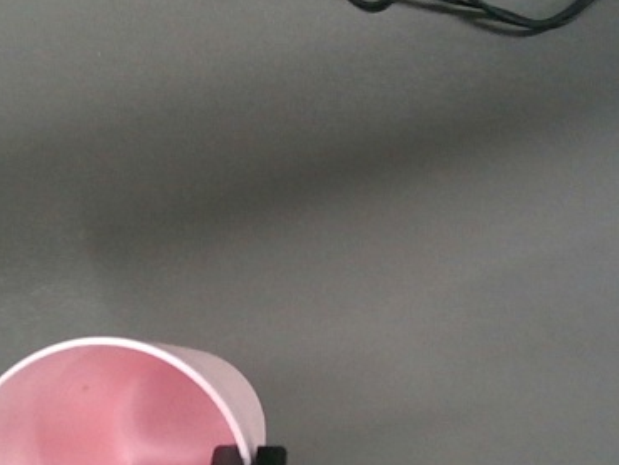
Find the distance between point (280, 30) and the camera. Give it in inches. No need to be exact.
Its depth is about 16 inches.
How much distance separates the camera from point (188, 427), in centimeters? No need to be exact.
23 centimeters.
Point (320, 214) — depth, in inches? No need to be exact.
16 inches from the camera.
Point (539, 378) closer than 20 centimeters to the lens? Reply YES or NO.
NO
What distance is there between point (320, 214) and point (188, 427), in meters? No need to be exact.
0.21 meters or so.
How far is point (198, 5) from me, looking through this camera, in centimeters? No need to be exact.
Point (198, 5) sits about 42 centimeters away.
